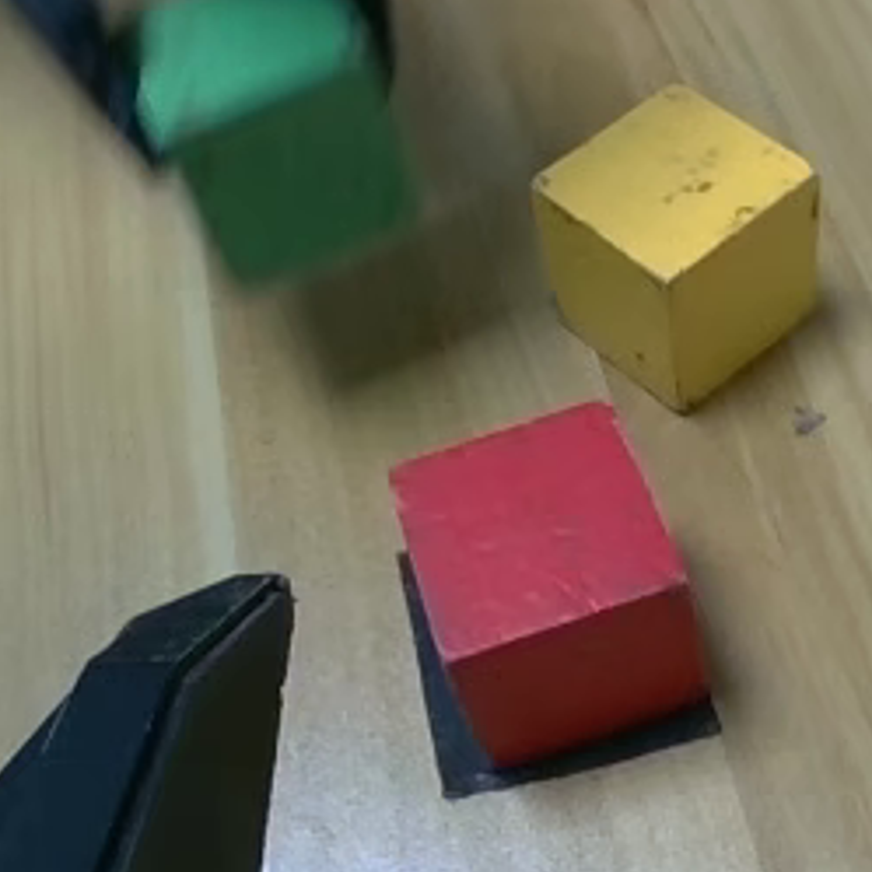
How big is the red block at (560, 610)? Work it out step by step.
True size: about 5.5 cm
Endpoints: (500, 429), (603, 738)
Apparent size = sqrt((603 - 500)^2 + (738 - 429)^2) = 326 px
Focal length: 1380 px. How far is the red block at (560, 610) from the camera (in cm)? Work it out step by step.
Depth = focal length * true size / apparent size = 1380 * 5.5 / 326 = 23.3 cm
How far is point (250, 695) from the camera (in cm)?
11.1
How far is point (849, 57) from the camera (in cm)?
32.9
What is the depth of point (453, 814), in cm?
23.3
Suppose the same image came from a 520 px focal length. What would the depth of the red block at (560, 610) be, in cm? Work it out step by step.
Depth = focal length * true size / apparent size = 520 * 5.5 / 326 = 8.8 cm
